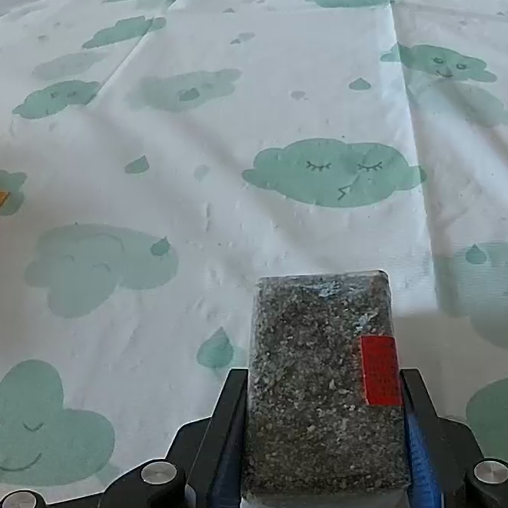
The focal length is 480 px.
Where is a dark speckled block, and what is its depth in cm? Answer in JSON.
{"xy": [319, 386], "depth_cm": 10.5}
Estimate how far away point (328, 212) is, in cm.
17.7
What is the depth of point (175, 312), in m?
0.151
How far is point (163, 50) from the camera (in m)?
0.285
